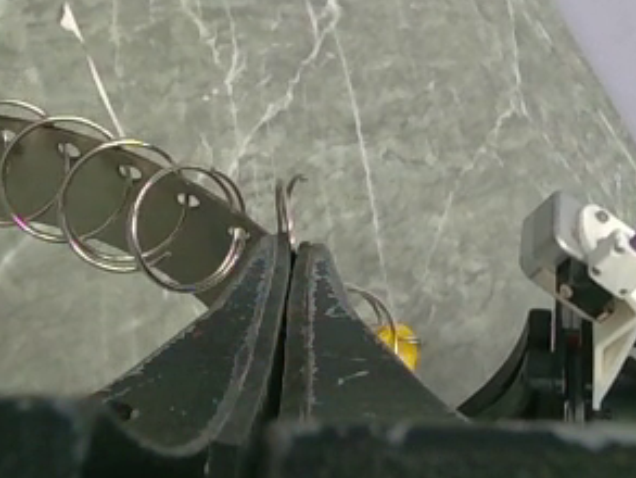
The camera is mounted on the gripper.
Is pixel (528, 14) nearer to the point the photo was taken from than pixel (105, 448)?
no
Estimate the distance from the camera to pixel (174, 407). (in cm) Answer in a sentence.
It's 7.9 centimetres away.
Pixel (59, 159) to pixel (576, 142), how far? (in cm) Tell me briefly.
About 69.9 centimetres.
Between pixel (576, 142) and pixel (59, 159), what's closest to the camera? Answer in a sentence.
It looks like pixel (59, 159) is nearer.
Looking at this photo, what's the depth of pixel (48, 64)? (in cm) Tell me briefly.
45.2 centimetres.
